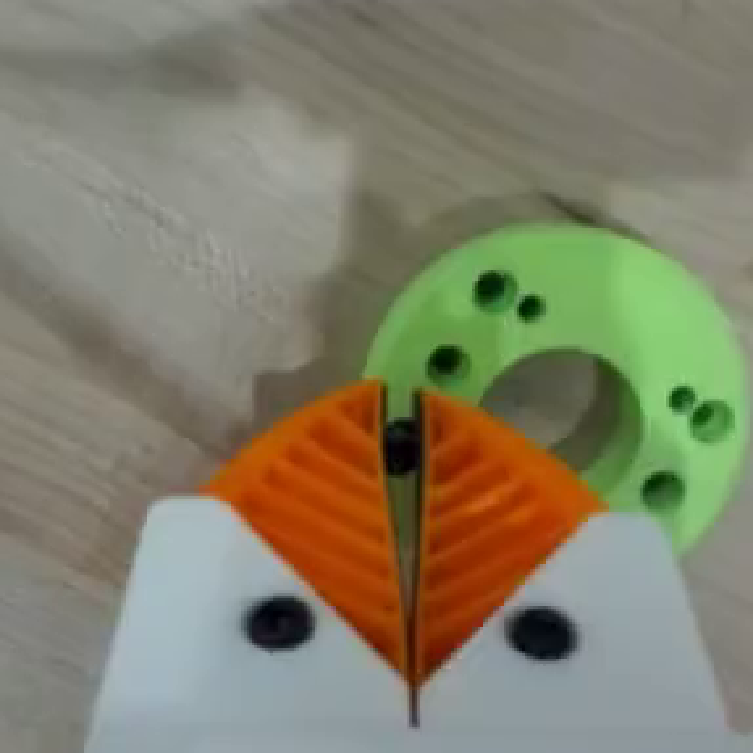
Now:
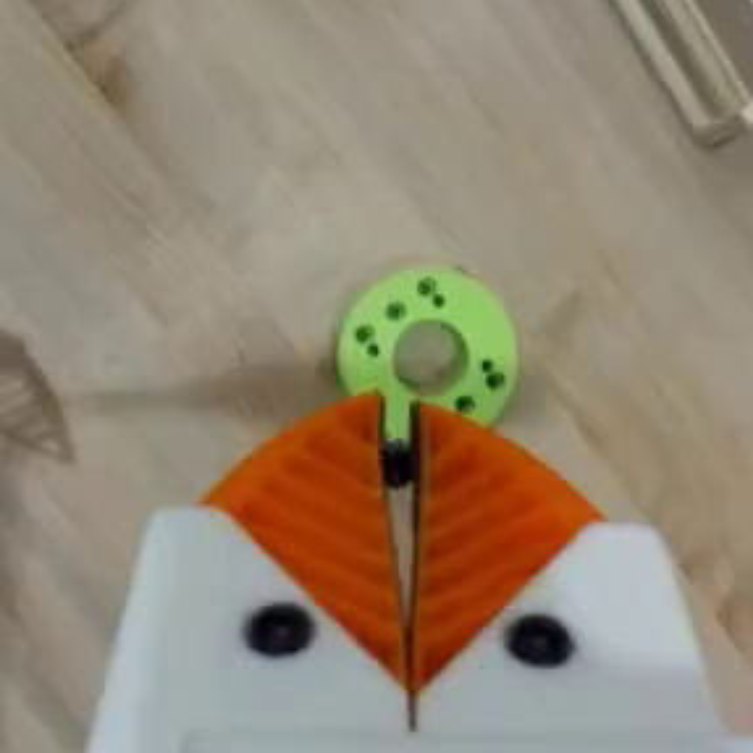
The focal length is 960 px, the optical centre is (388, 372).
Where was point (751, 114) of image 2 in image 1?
out of view
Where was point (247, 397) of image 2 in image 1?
hidden
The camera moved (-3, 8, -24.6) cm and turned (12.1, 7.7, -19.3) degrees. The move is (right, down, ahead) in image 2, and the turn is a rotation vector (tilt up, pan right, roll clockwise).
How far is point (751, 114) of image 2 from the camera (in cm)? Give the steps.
Same point in image 1: out of view, so can't triangulate
Estimated depth ~ 45.6 cm
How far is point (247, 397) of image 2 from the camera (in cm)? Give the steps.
Same point in image 1: hidden, so can't triangulate
Estimated depth ~ 47.2 cm
